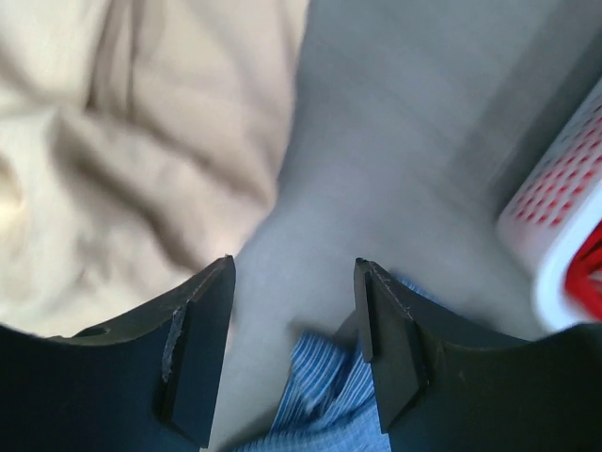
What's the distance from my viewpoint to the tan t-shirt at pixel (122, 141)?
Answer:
It's about 20.9 cm away.
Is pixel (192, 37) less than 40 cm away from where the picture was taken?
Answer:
yes
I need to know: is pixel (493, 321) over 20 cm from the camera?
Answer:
yes
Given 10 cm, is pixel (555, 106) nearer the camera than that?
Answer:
no
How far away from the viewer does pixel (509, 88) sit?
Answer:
Looks like 26.7 cm.
